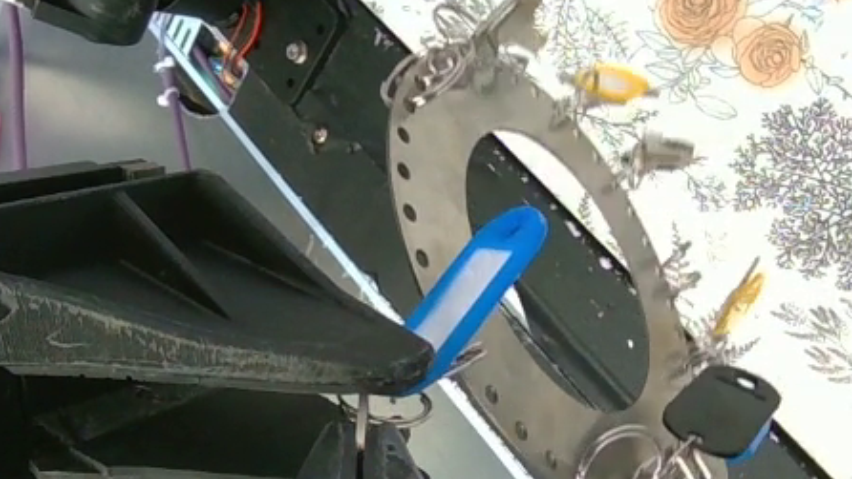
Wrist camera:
Tell me how much farther the gripper must advance to line up with the blue tag at pixel 489,266. Round it.
Answer: 3 cm
For the next grasp on the blue tag at pixel 489,266, shift left or shift right?
Options: right | left
Answer: right
